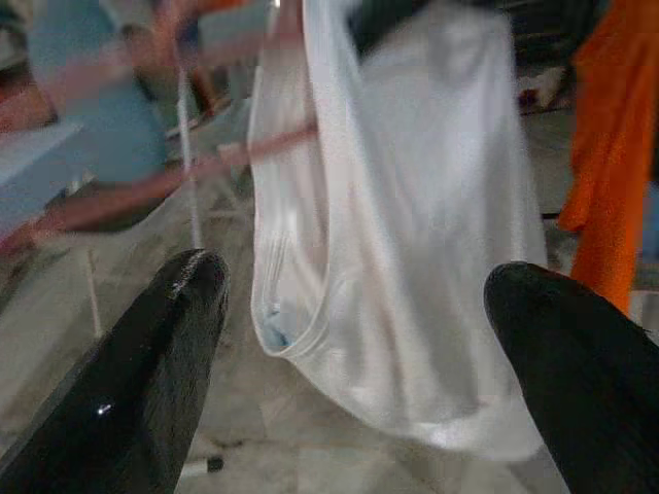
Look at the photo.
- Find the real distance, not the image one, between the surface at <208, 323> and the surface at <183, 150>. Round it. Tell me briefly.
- I get 40 in.
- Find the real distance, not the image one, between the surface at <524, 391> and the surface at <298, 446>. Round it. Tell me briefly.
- I get 35 in.
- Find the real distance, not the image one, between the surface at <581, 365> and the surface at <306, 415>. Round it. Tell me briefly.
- I get 37 in.
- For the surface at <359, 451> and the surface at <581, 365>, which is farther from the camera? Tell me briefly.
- The surface at <359, 451> is deeper.
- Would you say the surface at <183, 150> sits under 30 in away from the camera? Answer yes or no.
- no
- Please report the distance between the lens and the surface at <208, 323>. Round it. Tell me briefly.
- Depth: 3 in.
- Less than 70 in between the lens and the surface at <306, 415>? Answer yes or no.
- yes
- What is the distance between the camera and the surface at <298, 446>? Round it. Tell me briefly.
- Depth: 35 in.
